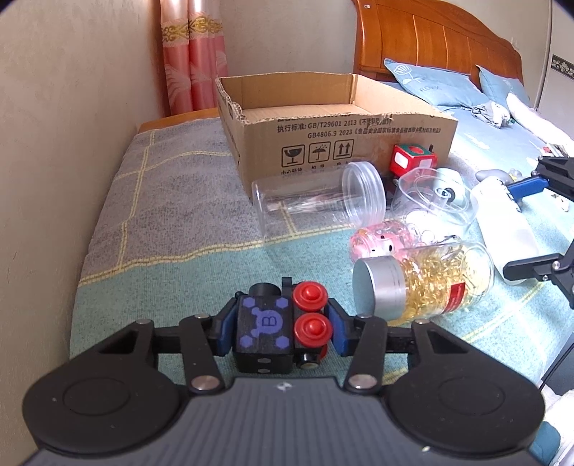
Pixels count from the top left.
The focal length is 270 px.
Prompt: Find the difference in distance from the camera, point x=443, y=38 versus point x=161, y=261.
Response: approximately 0.865 metres

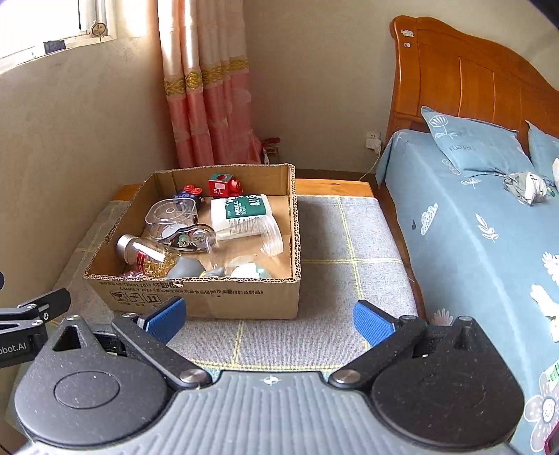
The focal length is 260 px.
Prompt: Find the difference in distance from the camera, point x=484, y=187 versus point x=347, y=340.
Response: approximately 0.442 metres

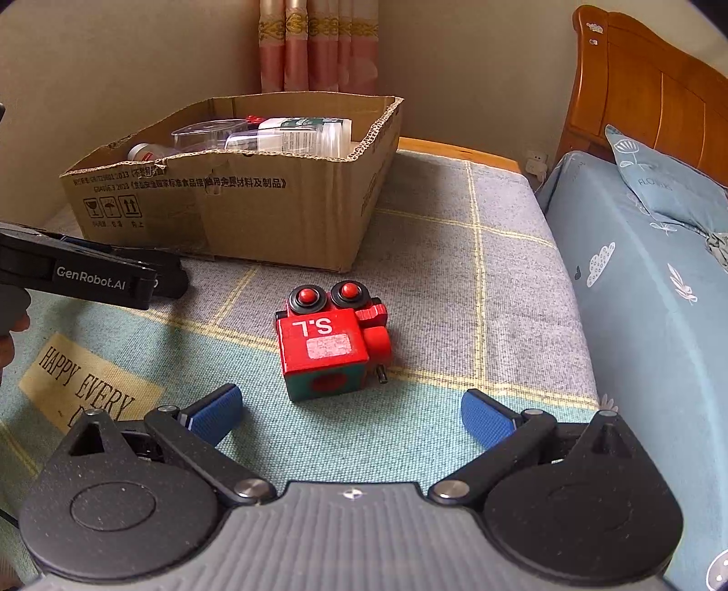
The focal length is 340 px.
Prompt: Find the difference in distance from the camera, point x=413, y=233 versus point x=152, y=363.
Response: approximately 0.089 metres

